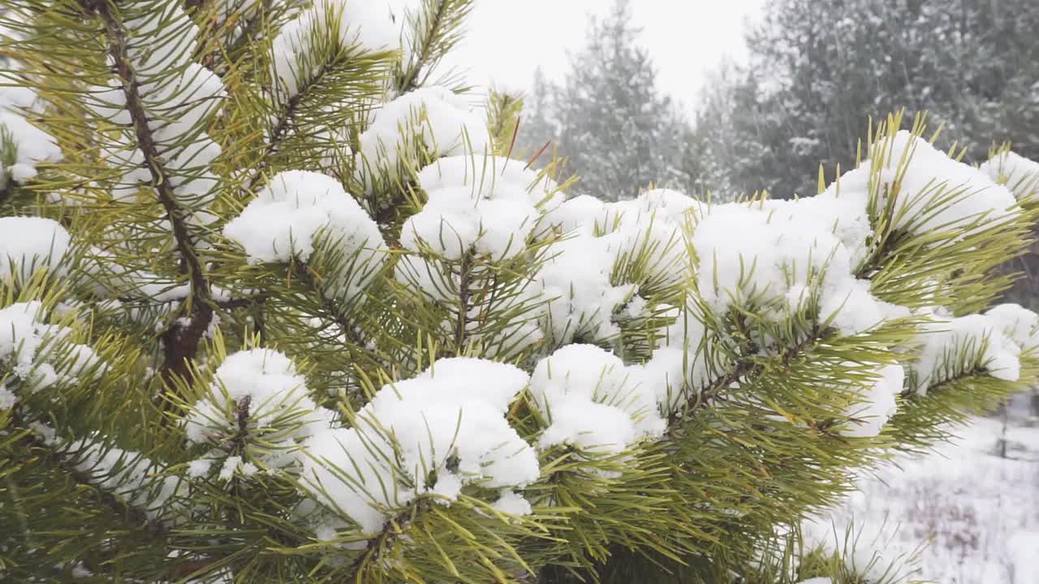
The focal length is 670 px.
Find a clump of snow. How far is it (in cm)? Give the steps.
Location: (424, 443)
Endpoints: (310, 487), (526, 383)
Size in the image = sqrt((526 - 310)**2 + (487 - 383)**2) = 240 px
Real size ~ 15.0 cm
Depth = focal length * real size / size in the image = 670 * 15.0 / 240 = 41.9 cm
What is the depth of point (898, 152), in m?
0.538
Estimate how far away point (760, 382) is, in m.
0.571
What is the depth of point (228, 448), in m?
0.521
